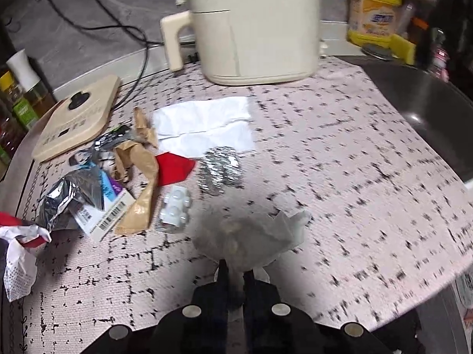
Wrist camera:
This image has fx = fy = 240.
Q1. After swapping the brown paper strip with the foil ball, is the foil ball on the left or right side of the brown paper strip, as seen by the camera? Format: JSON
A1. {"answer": "left"}

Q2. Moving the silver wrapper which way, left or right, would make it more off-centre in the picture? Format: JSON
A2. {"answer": "left"}

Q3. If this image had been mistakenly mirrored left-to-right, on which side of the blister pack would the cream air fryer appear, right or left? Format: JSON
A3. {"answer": "left"}

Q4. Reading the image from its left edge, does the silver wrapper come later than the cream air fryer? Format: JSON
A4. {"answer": "no"}

